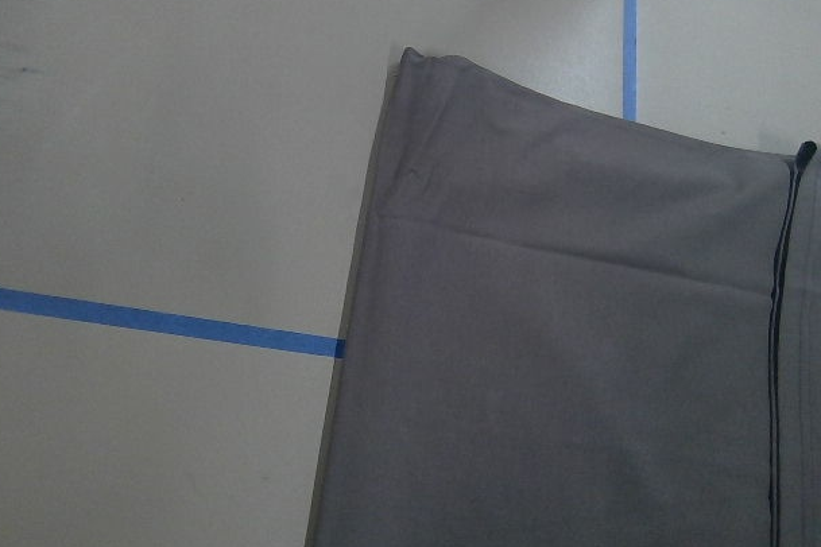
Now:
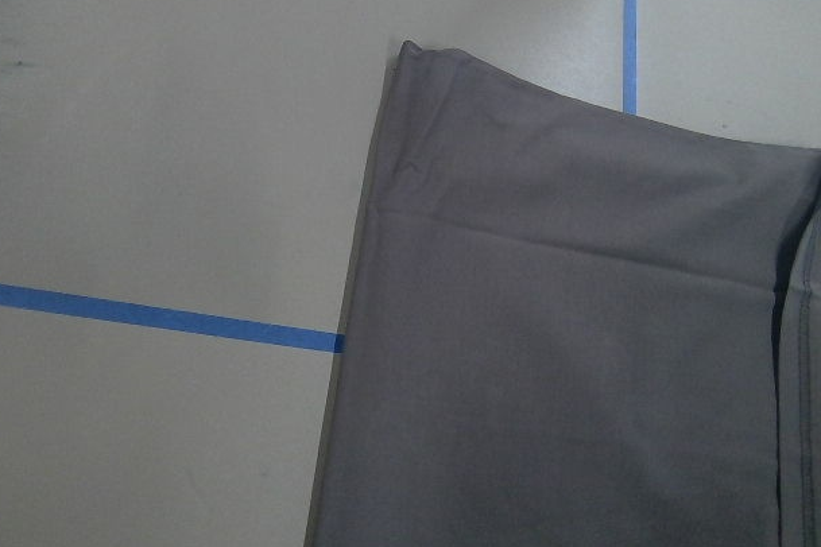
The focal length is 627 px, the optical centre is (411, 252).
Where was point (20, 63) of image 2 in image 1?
[24, 69]
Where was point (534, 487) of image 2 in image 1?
[533, 491]
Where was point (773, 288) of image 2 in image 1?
[770, 294]
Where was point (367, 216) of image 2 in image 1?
[368, 221]
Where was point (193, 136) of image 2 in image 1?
[195, 142]
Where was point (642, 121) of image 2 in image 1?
[641, 128]
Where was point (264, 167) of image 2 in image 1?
[266, 173]
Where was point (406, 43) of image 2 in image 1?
[407, 50]
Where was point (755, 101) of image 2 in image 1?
[754, 108]
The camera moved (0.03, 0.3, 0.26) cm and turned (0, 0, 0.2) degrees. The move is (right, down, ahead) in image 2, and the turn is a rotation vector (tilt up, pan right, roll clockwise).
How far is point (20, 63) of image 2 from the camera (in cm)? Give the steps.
Match in image 1: (24, 69)
Lens distortion: small
Without the rotation = (24, 69) rotated by (0, 0, -0.2) degrees = (23, 70)
Shift in y = 70 - 63 = 7 px, too small to triangulate
Estimated depth ≈ 32.6 cm
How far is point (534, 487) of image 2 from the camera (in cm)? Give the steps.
Match in image 1: (533, 491)
Lens distortion: small
Without the rotation = (533, 491) rotated by (0, 0, -0.2) degrees = (534, 491)
Shift in y = 491 - 487 = 4 px, too small to triangulate
Estimated depth ≈ 33.3 cm
